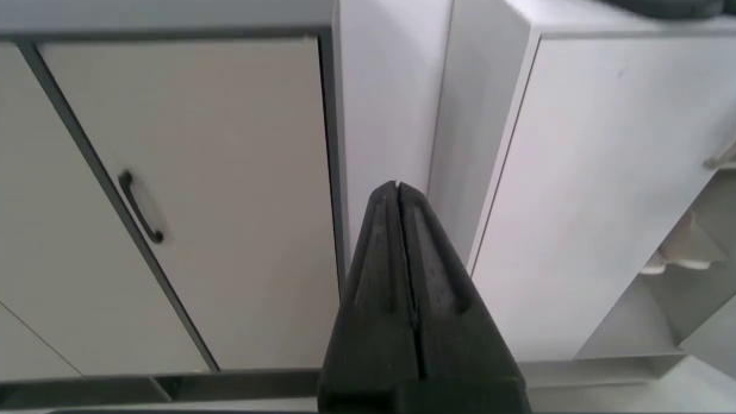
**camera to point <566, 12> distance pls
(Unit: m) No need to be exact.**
About 0.30 m from the camera.

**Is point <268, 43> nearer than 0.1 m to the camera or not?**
No.

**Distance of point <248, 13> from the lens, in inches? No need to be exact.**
Around 12 in.

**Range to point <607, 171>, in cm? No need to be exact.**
37 cm, roughly.

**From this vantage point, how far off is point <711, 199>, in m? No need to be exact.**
About 0.56 m from the camera.

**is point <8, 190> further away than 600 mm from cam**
No.

